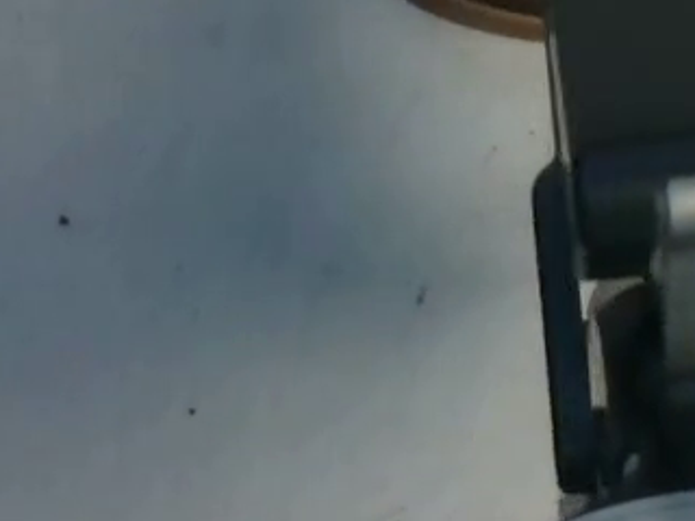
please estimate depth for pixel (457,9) It's about 25.0 cm away.
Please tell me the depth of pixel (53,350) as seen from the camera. 33.1 cm from the camera.
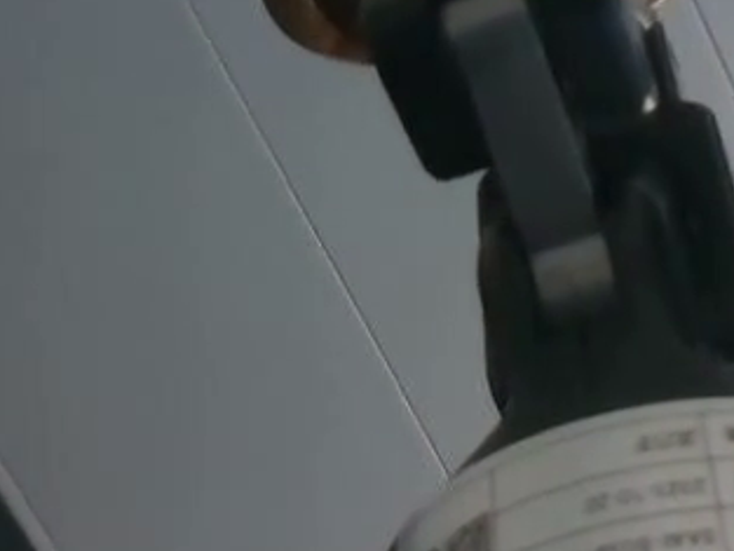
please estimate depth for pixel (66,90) It's about 130.4 cm away.
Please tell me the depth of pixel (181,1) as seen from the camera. 126.0 cm from the camera.
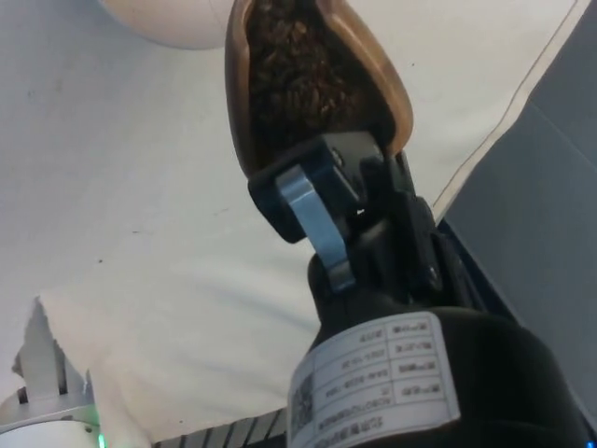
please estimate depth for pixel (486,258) It's about 145.1 cm away.
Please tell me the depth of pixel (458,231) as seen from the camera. 153.0 cm from the camera.
